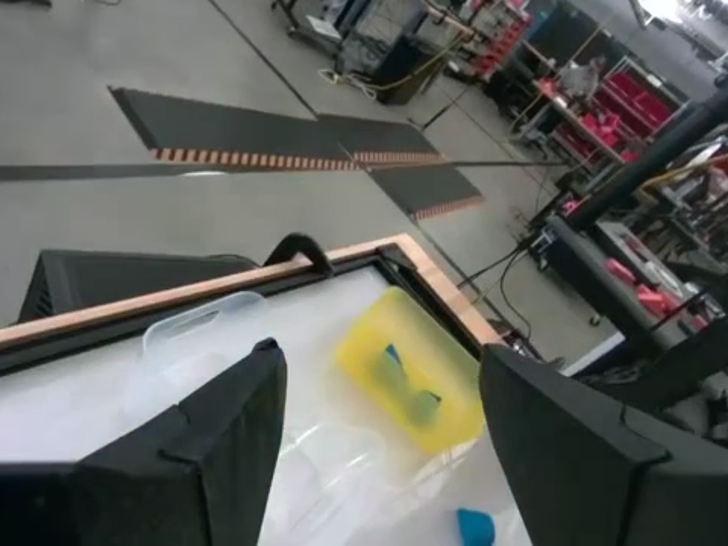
Prompt: Which is closer: the point at (178, 267), the point at (261, 67)?
Response: the point at (178, 267)

Prompt: Are the camera and the point at (275, 305) separated by more than 1 m? (yes/no)
Response: no

Prompt: Estimate, in the real 3D scene, the distance from the point at (261, 67) to the point at (475, 103). (Unit: metres)
Response: 3.0 m

